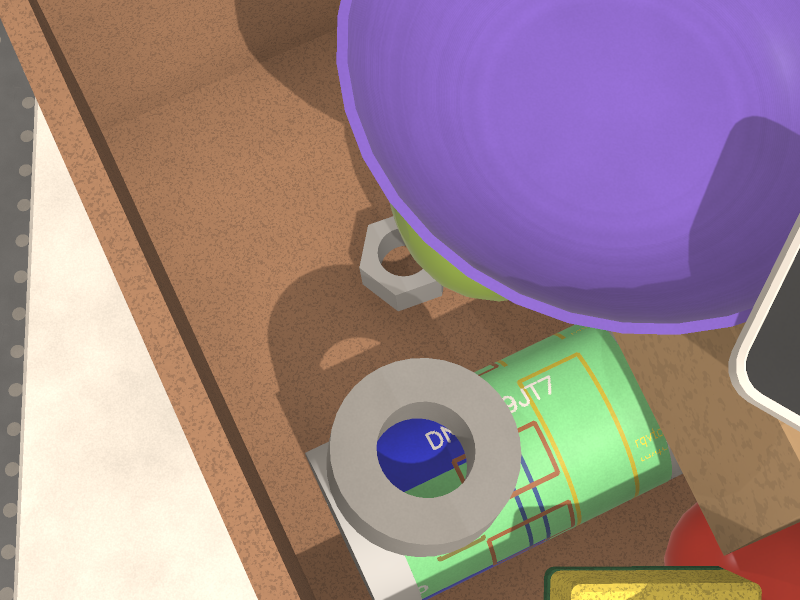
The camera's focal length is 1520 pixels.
larger camera distance point (374, 171) or point (120, 90)	point (120, 90)
point (327, 133) distance to camera	63 centimeters
distance from point (680, 503) to point (274, 80)	24 centimeters
